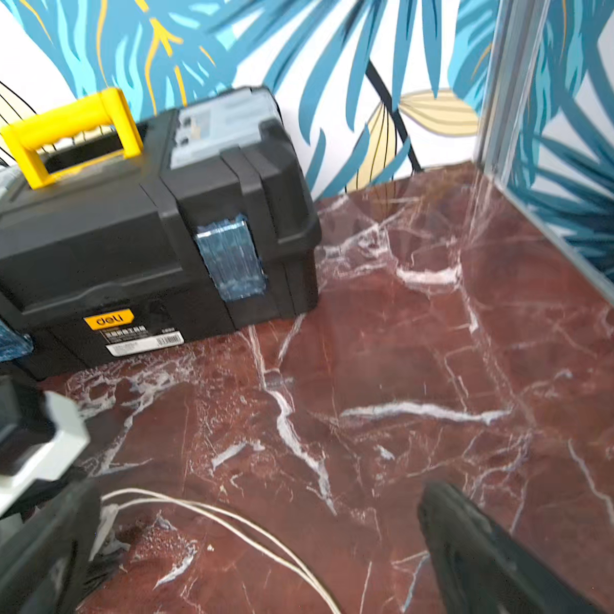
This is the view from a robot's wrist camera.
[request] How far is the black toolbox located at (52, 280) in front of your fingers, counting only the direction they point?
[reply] Roughly 23.2 cm.
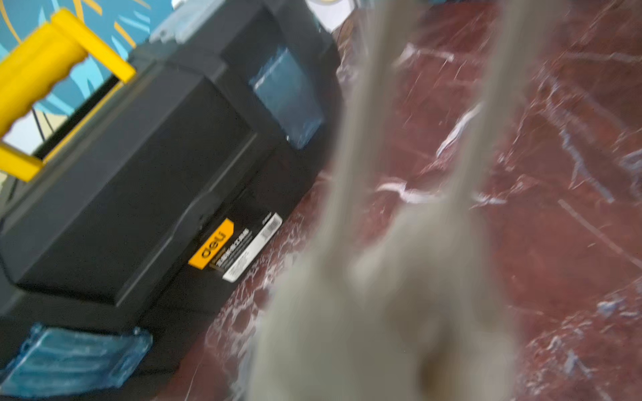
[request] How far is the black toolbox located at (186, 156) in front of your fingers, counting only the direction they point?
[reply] Roughly 10.6 cm.
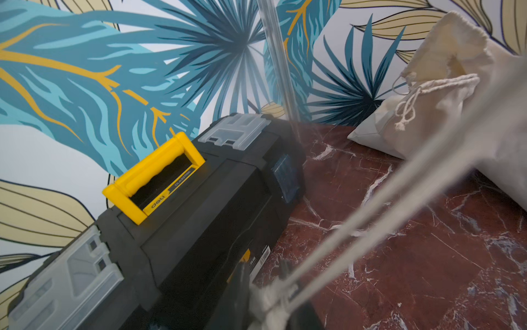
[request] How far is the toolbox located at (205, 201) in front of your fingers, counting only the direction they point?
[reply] Roughly 12.5 cm.
